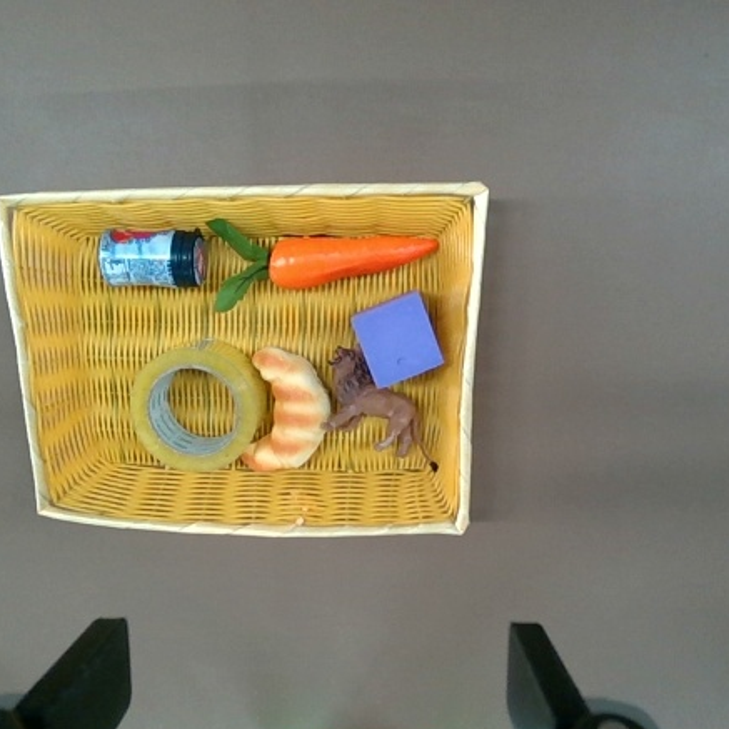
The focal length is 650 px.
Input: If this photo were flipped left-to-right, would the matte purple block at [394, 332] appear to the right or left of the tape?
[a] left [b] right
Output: a
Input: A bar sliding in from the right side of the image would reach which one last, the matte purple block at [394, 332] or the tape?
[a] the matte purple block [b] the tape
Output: b
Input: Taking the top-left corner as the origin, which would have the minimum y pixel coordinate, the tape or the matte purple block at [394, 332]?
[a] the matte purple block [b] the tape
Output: a
